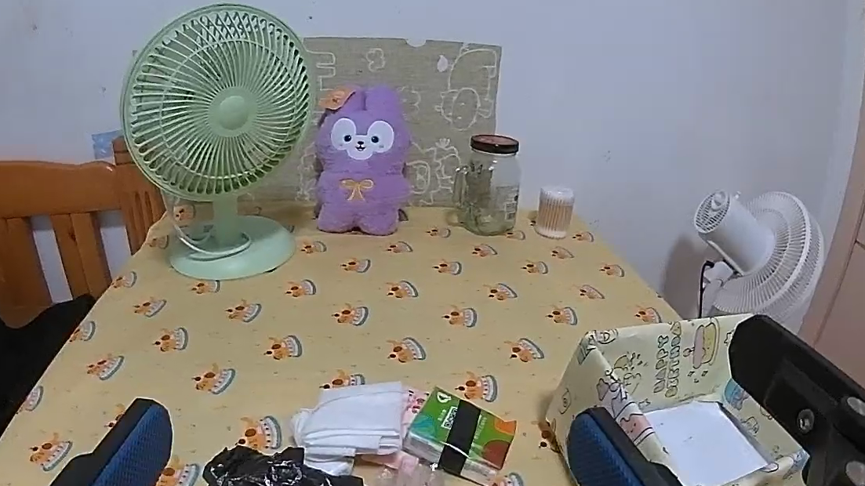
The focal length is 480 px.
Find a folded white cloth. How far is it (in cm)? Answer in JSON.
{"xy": [355, 420], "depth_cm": 31.6}
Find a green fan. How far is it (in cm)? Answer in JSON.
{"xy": [219, 133], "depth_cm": 46.0}
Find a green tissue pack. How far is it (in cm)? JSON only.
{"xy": [462, 436], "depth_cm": 32.0}
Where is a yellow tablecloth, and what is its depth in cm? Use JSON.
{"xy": [378, 313], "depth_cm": 51.9}
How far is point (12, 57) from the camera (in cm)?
63.0
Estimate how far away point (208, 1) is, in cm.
64.0
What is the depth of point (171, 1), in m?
0.632
